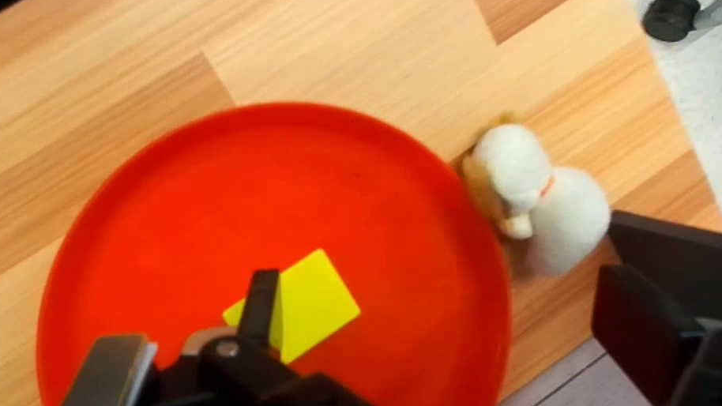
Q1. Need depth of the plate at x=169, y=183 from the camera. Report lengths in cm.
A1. Around 22 cm.

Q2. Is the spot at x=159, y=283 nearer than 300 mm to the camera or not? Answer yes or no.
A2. Yes

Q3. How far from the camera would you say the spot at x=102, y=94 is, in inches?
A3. Looks like 9 in.

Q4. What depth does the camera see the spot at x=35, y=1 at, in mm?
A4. It's 211 mm away.

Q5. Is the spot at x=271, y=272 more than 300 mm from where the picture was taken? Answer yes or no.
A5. No

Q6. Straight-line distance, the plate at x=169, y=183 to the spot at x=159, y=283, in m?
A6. That's roughly 0.04 m.

